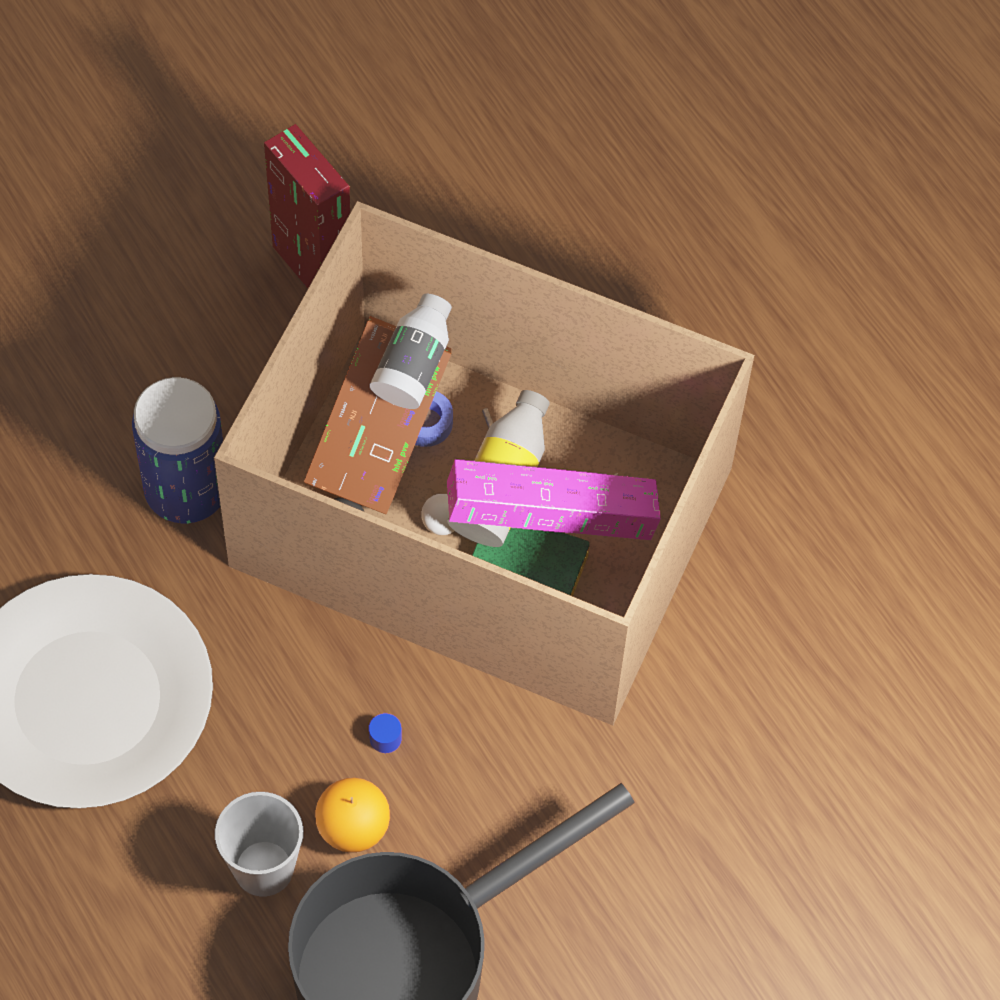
- Say the depth of the surface at (122, 171). Round it. Answer in a sentence.
- That's 10 ft.
- Say the depth of the bottle located at (413, 353). Round it. Answer in a sentence.
- That's 9 ft.
- Say the depth of the surface at (170, 718). Round it. Answer in a sentence.
- That's 9 ft.
